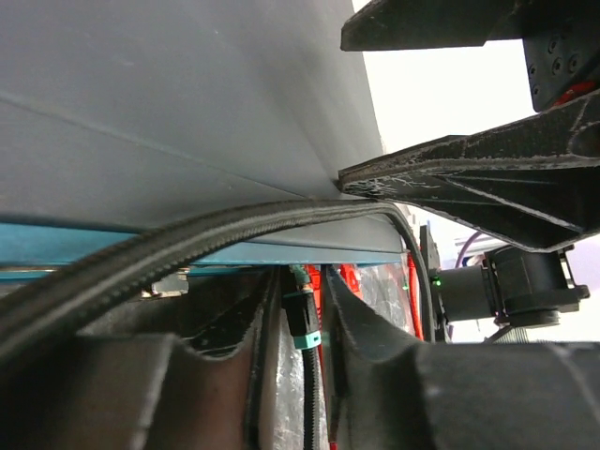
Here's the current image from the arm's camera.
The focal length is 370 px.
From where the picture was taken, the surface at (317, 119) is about 15 cm away.
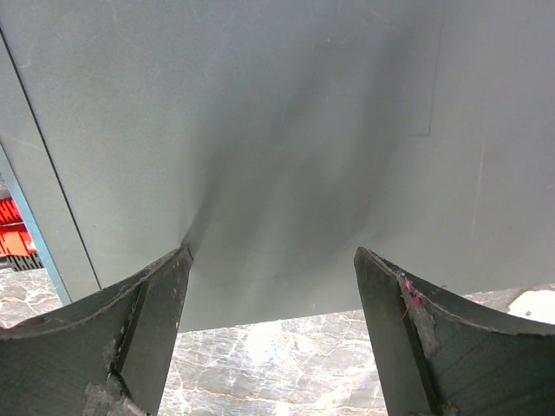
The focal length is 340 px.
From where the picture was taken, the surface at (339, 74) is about 13 cm away.
